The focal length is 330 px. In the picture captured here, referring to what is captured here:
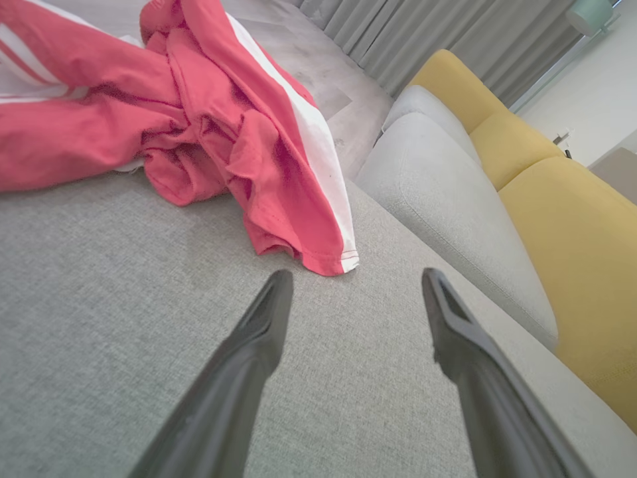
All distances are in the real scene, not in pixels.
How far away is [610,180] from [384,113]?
163.4 centimetres

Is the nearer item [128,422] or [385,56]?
[128,422]

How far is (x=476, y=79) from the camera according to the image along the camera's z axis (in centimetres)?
252.0

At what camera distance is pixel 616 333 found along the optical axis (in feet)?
2.09

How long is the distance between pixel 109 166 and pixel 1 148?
0.04 metres

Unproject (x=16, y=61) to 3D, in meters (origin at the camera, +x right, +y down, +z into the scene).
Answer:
(-0.150, -0.089, 0.173)

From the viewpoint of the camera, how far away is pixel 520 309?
65.0 centimetres

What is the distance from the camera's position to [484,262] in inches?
25.39

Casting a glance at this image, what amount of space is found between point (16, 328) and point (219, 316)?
81mm

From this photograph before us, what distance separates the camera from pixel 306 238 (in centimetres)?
24.4

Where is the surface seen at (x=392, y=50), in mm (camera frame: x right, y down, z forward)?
(719, -1827, 3139)

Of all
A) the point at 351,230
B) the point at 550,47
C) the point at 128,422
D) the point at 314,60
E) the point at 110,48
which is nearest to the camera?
the point at 128,422

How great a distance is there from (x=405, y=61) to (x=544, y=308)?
311.4cm

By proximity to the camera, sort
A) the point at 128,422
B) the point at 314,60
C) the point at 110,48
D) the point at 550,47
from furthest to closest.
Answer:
the point at 550,47 > the point at 314,60 > the point at 110,48 > the point at 128,422

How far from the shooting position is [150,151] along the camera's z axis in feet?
0.67

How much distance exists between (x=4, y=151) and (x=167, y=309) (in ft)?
0.32

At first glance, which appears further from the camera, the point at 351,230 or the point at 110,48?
the point at 351,230

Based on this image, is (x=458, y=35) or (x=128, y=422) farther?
(x=458, y=35)

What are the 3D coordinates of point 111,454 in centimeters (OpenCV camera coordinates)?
(-8.0, 8.3, 12.7)

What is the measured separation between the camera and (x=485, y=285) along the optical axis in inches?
25.11

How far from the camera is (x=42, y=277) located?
0.497ft

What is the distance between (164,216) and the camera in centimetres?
20.6

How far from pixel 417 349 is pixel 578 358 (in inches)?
27.58
